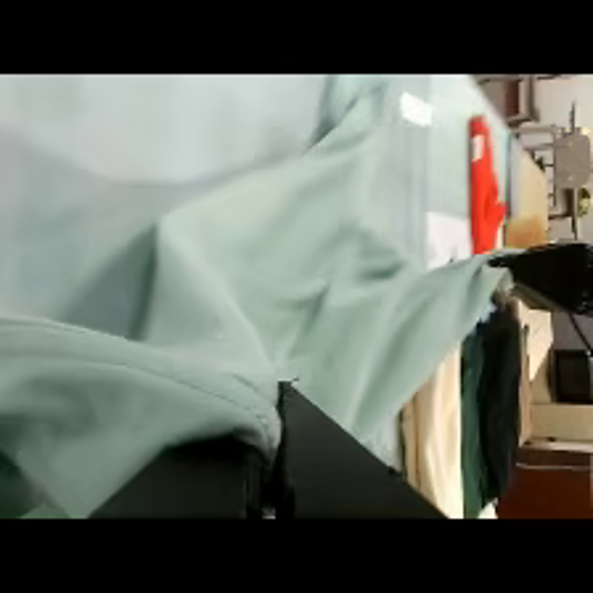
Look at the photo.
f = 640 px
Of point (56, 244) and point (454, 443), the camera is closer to point (56, 244).
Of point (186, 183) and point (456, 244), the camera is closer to point (186, 183).
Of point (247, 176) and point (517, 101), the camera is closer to point (247, 176).
